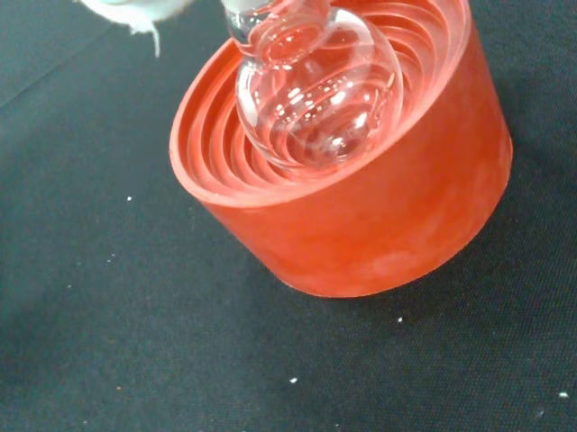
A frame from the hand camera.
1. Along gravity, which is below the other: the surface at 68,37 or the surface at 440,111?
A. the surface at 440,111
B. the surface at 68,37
B
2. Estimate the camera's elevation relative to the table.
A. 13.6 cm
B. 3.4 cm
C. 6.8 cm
A
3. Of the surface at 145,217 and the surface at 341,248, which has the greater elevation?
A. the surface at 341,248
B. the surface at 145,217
A
